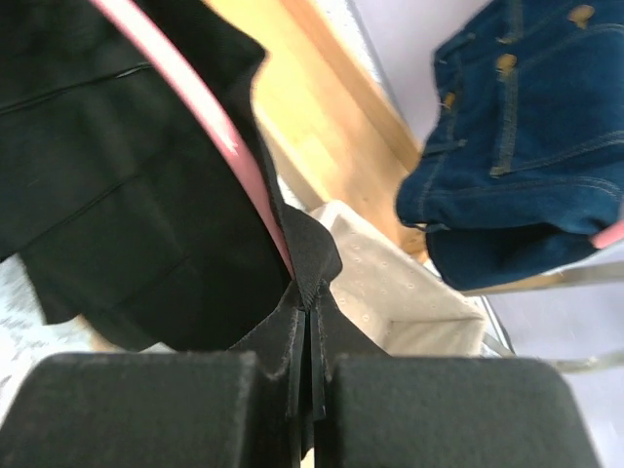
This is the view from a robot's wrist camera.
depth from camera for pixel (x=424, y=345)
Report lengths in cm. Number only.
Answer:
50.9
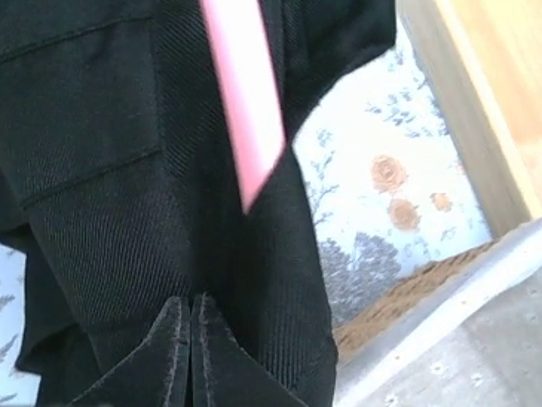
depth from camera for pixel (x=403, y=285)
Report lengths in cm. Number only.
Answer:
47.2
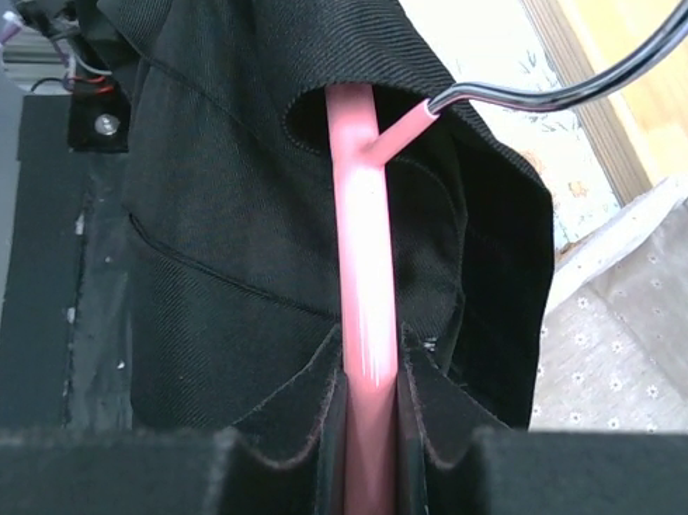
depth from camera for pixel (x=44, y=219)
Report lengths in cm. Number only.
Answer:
48.7
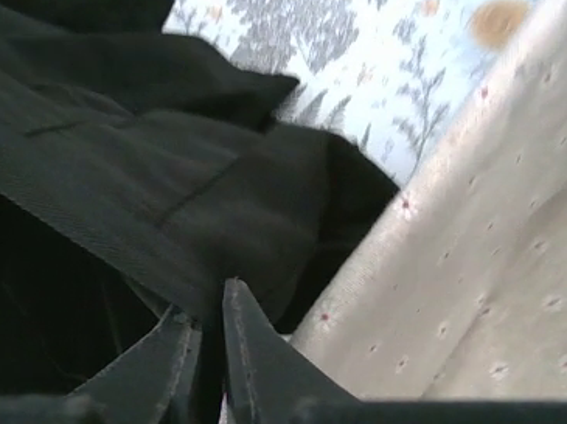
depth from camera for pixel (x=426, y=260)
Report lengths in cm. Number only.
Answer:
23.6
